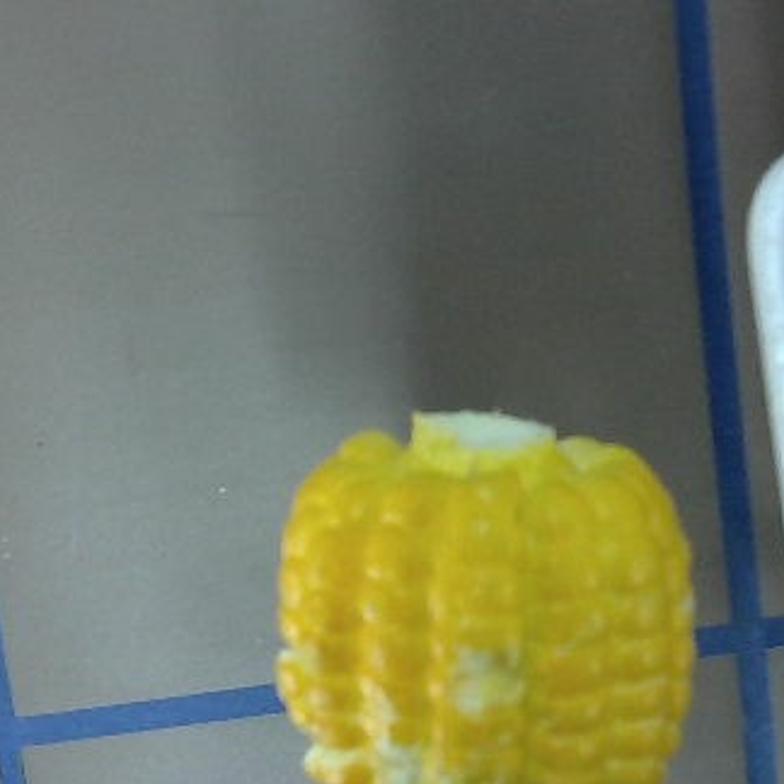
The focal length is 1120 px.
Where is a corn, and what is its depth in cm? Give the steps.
Pixel: (487, 666)
Edge pixels: (284, 699), (688, 699)
Apparent size = 688 - 284 = 404 px
Physical size ≈ 4.4 cm
Distance from the camera = focal length × physical size / apparent size = 1120 × 4.4 / 404 = 12.2 cm
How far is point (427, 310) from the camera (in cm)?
35.2
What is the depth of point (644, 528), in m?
0.119
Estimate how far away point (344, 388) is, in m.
0.354
